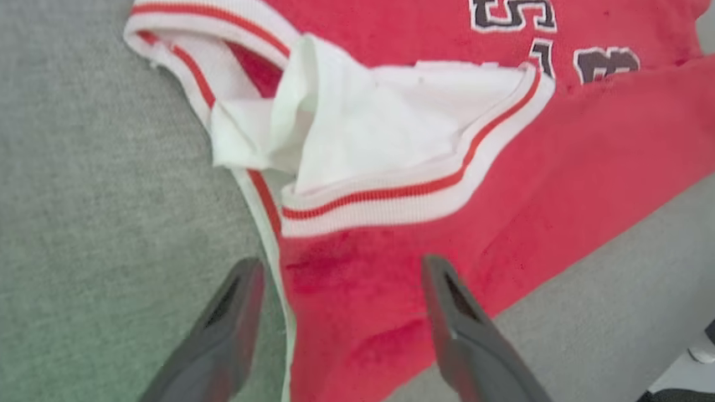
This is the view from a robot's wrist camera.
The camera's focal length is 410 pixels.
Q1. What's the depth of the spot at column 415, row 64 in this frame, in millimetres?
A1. That's 189 millimetres.

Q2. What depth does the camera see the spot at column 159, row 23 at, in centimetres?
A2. Somewhere near 13.6 centimetres.

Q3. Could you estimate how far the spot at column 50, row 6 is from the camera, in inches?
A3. Approximately 5.3 inches.

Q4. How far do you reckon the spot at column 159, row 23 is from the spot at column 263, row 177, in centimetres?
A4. I get 6.2 centimetres.

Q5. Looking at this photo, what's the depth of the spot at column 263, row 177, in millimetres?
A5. The spot at column 263, row 177 sits about 150 millimetres away.

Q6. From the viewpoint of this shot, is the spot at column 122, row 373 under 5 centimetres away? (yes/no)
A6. No.

